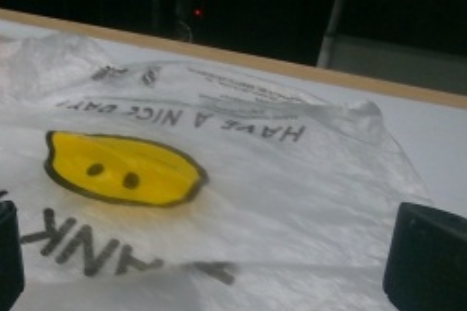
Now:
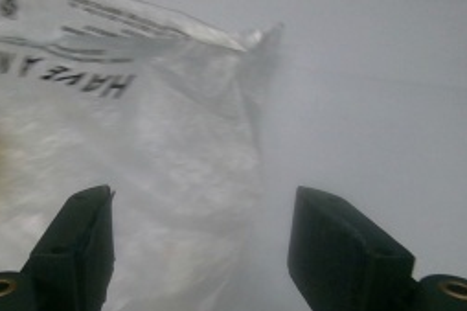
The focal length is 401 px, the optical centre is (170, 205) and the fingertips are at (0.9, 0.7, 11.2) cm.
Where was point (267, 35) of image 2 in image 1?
[368, 106]
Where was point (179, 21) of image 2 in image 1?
[301, 94]
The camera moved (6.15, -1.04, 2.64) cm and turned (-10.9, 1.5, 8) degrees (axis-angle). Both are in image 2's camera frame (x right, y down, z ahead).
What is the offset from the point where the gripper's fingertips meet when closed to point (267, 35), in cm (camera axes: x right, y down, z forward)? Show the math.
Match in image 1: (368, 106)
Lens distortion: small
Corrected for the turn = (368, 106) rotated by (10.9, -1.5, -8) degrees = (347, -6)
Shift in x = 347 - 267 = 80 px
Pixels from centre = 347 - 170 = 177 px
Depth = (focal length × move right - pixels from centre × move ahead) / shift = (401 × 6.15 - 177 × 2.64) / 80 = (2466.15 - 467.28) / 80 = 1998.87 / 80 = 25.0 cm
Right of the camera = (x - centre x) × depth / focal length = (267 - 170) × 25.0 / 401 = 6.0 cm
Down from the camera = (y - centre y) × depth / focal length = (35 - 205) × 25.0 / 401 = -10.6 cm
Offset = (right, down, depth) - fingertips = (6.0, -10.6, 25.0) - (0.9, 0.7, 11.2) = (5.1, -11.3, 13.8) cm
Is that point where the fingertips would close? no
